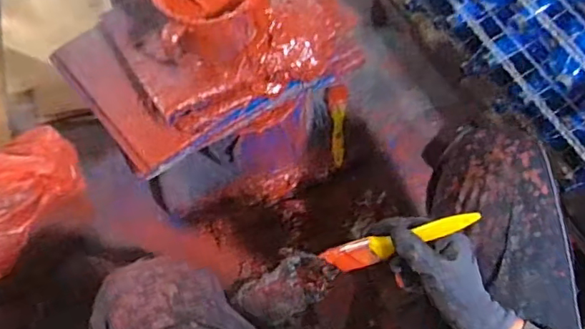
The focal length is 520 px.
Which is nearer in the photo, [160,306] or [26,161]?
[160,306]

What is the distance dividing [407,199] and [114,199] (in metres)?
0.595

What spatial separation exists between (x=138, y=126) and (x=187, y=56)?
0.124 m

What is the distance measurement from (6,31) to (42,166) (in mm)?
585

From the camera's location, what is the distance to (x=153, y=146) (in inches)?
30.34

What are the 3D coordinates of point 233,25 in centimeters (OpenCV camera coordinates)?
(-7.4, -18.2, 73.3)

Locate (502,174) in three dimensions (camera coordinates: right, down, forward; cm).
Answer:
(23.1, 1.2, 54.9)

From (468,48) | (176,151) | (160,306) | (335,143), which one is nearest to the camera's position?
(160,306)

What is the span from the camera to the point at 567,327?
51.9 cm

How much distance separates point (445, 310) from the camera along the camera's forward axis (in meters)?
0.496

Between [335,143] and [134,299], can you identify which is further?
[335,143]

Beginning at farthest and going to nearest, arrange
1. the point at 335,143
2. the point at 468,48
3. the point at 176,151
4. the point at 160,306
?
the point at 335,143, the point at 468,48, the point at 176,151, the point at 160,306

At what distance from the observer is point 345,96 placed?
1.012 meters

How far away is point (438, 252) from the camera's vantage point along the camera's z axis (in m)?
0.506

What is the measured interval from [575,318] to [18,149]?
828 mm

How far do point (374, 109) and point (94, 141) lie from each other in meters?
0.568

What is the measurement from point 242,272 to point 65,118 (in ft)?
1.479

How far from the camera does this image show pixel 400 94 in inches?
43.85

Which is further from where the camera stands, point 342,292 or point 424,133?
point 424,133

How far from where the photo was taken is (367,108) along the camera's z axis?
1.111 meters

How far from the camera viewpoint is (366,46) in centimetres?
112.6

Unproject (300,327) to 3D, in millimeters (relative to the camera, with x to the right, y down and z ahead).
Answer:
(16, 306, 943)

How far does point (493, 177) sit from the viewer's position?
55.3cm
